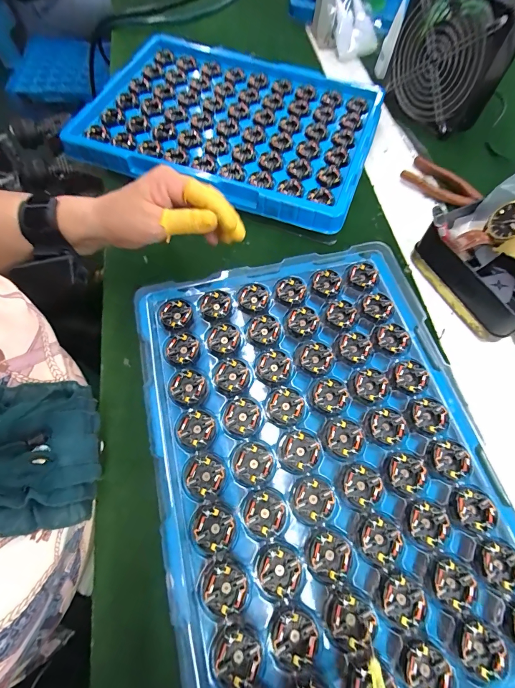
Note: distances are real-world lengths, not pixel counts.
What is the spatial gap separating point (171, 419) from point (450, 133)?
1.785ft

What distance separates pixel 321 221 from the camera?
379 mm

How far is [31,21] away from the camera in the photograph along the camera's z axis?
1.011 metres

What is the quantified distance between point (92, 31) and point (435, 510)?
146.0cm

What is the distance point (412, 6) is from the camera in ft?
1.496

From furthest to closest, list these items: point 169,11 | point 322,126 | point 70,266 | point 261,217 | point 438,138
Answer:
point 169,11, point 438,138, point 322,126, point 261,217, point 70,266

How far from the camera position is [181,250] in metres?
0.396

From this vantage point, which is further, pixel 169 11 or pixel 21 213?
pixel 169 11

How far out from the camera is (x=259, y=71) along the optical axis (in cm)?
49.3

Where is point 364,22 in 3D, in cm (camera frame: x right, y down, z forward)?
(18.4, -55.4, 56.7)

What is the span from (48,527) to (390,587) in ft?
0.771

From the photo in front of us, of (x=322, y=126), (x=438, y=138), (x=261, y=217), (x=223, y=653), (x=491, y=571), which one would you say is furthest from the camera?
(x=438, y=138)

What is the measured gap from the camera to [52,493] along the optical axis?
0.219 m

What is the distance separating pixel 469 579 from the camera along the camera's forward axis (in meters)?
0.237

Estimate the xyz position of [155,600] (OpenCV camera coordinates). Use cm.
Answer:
(-7.8, 19.7, 25.3)

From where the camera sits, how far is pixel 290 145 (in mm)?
433

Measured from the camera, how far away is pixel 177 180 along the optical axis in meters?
0.287

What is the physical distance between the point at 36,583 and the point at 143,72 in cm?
60.8

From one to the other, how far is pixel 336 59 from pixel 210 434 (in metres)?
0.687

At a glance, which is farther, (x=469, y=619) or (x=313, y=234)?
(x=313, y=234)

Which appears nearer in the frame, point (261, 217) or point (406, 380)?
point (406, 380)

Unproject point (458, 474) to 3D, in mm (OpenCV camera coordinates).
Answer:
(164, 106, 268)

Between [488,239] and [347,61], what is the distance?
1.557ft
